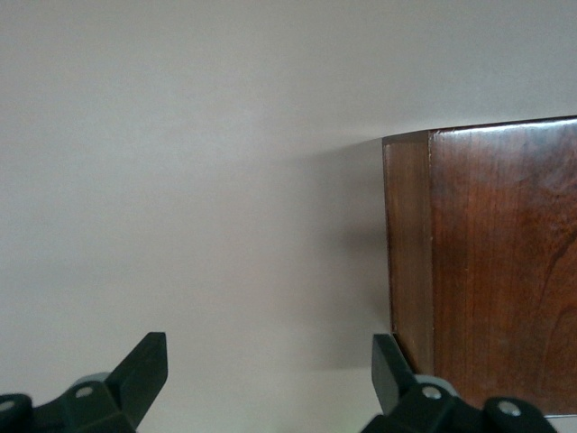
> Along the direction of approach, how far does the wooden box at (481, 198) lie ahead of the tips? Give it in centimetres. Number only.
20.7
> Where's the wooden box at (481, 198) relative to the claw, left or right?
right
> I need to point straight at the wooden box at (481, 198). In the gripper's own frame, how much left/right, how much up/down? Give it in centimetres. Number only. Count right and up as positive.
[21.0, 6.8]
